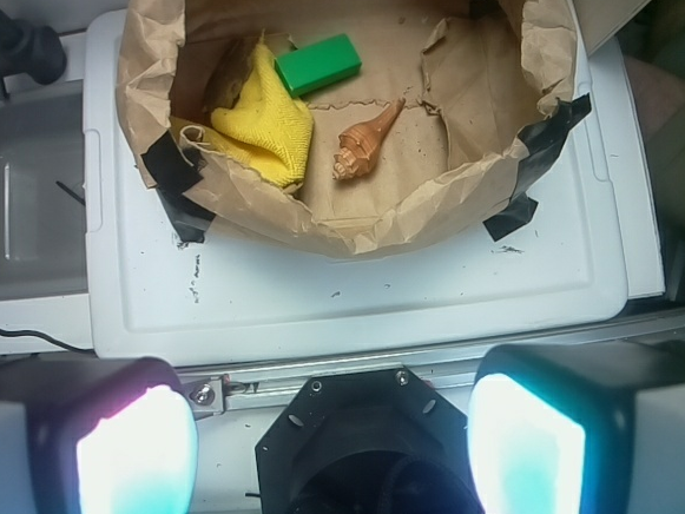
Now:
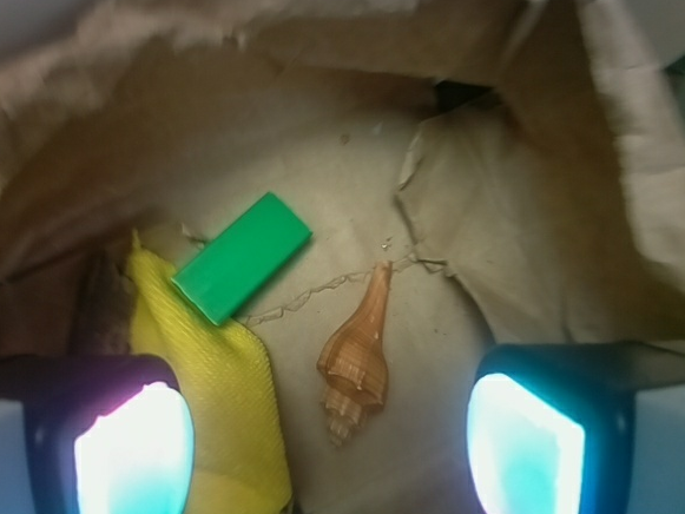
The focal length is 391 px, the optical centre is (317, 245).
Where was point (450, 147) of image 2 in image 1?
[468, 42]
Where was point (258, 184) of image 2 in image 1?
[339, 31]
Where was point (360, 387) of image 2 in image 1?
[358, 143]
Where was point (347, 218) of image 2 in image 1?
[387, 67]
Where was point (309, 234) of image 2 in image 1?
[359, 63]
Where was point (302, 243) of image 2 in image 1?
[353, 67]
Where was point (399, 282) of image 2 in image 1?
[406, 114]
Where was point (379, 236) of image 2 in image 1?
[403, 83]
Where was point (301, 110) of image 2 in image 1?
out of view
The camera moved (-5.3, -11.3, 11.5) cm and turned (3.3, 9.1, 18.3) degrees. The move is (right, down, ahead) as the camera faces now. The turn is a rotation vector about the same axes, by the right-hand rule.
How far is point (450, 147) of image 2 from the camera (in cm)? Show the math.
Same point in image 1: (468, 42)
Lens distortion: too large to triangulate
Depth by eye: about 20.2 cm
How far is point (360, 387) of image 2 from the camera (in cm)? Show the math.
Same point in image 1: (358, 143)
Lens distortion: small
Corrected for the turn = (358, 143) rotated by (-3.3, -9.1, -18.3) degrees = (266, 168)
Parallax in y = 168 - 387 = -219 px
Pixels from centre = 168 - 245 = -77 px
Depth = (focal length * move down - pixels from centre * move ahead) / parallax = (391 * (-11.3) - (-77) * 11.5) / (-219) = (-4418.3 - (-885.5)) / (-219) = -3532.8 / (-219) = 16.1 cm
